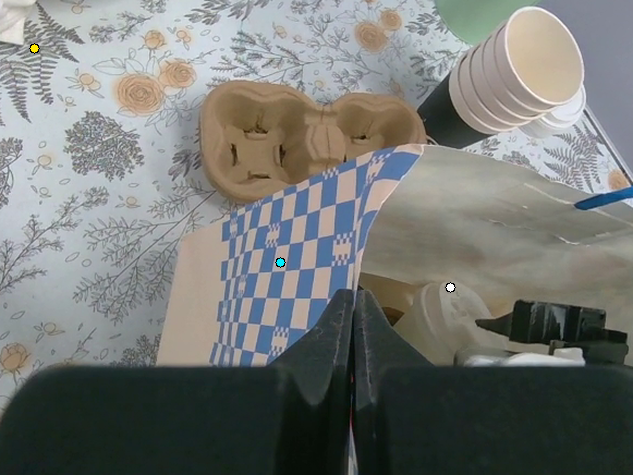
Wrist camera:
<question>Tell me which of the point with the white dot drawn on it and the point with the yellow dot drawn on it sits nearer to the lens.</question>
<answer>point with the white dot drawn on it</answer>
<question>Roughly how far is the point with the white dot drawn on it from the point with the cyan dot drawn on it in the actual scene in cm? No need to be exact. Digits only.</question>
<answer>20</answer>
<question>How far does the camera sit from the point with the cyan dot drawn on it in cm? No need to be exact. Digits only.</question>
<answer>19</answer>
